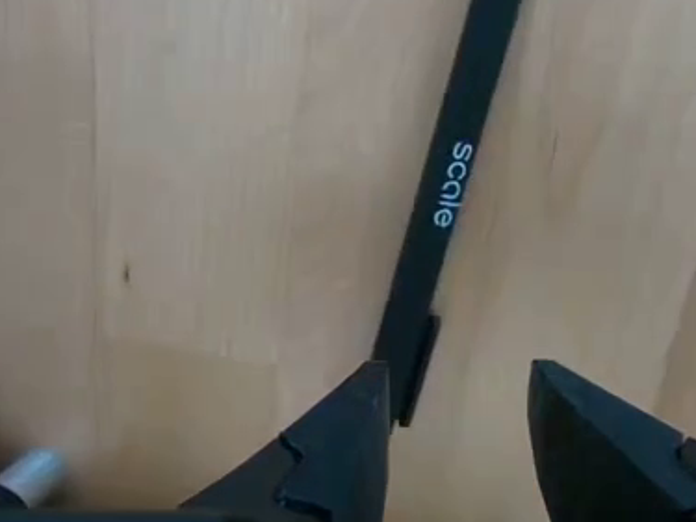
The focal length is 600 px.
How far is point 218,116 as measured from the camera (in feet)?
0.466

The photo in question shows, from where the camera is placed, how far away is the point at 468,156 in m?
0.131

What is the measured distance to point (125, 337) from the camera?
0.161m

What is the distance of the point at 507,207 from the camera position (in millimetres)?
137

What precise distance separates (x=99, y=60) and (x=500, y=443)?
0.441ft

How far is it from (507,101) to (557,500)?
0.084m

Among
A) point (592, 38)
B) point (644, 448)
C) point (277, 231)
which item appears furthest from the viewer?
point (277, 231)

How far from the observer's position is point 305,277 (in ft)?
0.488

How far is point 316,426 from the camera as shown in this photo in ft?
0.252

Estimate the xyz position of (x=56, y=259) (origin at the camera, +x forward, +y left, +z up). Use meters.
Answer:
(0.158, 0.074, 0.000)

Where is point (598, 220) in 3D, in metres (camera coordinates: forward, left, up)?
(0.134, -0.057, 0.009)

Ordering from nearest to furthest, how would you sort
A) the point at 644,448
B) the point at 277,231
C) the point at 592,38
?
the point at 644,448
the point at 592,38
the point at 277,231

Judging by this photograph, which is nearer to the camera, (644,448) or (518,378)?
(644,448)

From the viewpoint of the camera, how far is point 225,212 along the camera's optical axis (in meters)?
0.148

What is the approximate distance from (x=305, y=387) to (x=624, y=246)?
8.6 centimetres

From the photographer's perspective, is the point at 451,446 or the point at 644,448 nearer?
the point at 644,448

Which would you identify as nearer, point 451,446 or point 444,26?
point 444,26

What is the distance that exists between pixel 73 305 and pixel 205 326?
36 mm

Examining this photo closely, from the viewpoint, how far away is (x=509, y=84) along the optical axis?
130 millimetres

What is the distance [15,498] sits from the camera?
161mm

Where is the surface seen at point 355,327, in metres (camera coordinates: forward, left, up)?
(0.150, -0.002, -0.017)

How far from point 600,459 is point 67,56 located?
0.459 ft
